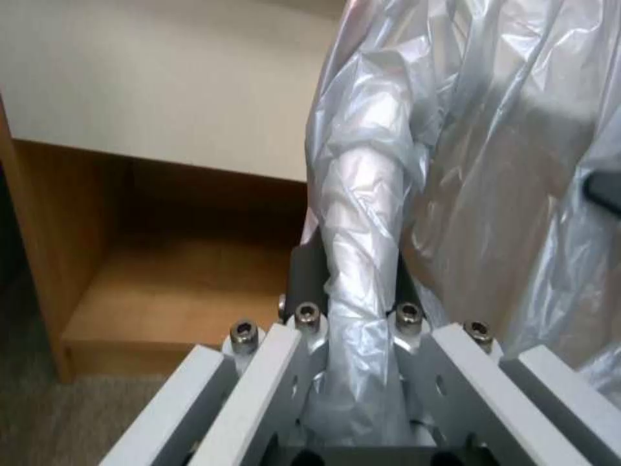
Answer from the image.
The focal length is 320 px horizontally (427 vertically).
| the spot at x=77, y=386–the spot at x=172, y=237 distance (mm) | 218 |
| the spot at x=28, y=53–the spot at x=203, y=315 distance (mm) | 304 |
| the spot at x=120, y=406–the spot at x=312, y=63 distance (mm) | 417 |
